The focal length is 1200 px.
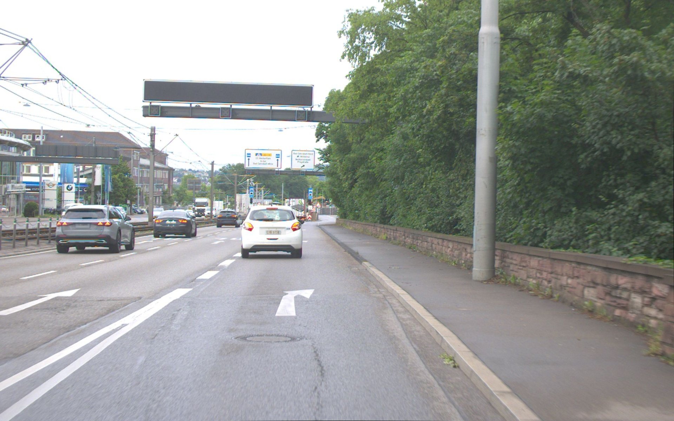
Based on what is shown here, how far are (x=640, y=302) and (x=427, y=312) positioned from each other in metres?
2.80

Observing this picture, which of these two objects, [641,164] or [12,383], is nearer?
[12,383]

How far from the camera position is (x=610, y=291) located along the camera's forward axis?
555 inches

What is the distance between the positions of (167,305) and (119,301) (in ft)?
3.36

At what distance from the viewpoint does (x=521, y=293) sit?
17.9 metres

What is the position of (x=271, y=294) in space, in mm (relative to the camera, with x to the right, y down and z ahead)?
(-971, 1340, 18428)

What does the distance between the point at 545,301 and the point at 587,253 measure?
1183 millimetres

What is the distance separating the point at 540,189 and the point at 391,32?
21.3 m

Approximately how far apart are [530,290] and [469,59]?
7.27 meters

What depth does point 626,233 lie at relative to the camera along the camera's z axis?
1745cm

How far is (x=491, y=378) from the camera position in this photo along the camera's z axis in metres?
9.47

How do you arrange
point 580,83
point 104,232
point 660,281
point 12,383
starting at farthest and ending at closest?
point 104,232 → point 580,83 → point 660,281 → point 12,383

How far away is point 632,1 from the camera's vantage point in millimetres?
24987

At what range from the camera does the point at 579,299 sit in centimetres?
1578

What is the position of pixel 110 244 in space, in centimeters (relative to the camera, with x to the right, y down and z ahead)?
(-679, 113, 3645)

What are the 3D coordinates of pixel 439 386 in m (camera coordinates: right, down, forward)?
(0.83, 1.42, 9.54)

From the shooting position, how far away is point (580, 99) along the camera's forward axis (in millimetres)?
19812

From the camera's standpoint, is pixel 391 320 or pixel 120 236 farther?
pixel 120 236

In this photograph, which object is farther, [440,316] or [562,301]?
[562,301]

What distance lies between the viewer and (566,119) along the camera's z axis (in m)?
19.3

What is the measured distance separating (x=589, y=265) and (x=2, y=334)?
24.0 ft

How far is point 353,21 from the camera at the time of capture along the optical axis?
42.6 metres

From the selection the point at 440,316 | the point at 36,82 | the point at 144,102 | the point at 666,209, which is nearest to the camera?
the point at 440,316
